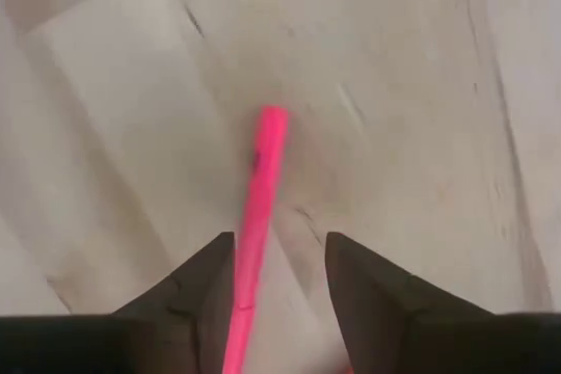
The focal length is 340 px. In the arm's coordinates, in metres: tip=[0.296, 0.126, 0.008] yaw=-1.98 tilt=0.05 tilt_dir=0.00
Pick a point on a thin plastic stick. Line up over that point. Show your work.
Thin plastic stick: at (257, 224)
Spot straight below the gripper: (280, 220)
Gap right in the picture ≈ -0.009 m
Gap up in the picture ≈ 0.000 m
Picture right, in the arm's axes = (cos(yaw), sin(yaw)) = (cos(-1.98), sin(-1.98)) = (-0.398, -0.917)
Picture up, in the arm's axes = (-sin(yaw), cos(yaw)) = (0.917, -0.398)
Move = gap right × picture right + gap up × picture up = -0.009 × (-0.398, -0.917) + 0.000 × (0.917, -0.398) = (0.004, 0.008) m
Target = tip + move = (0.296, 0.126) + (0.004, 0.008) = (0.300, 0.134) m
Distance to move = √(0.004² + 0.008²) = 0.009 m
Lined up before the move (within 0.02 m)? 0.009 < 0.02, so yes
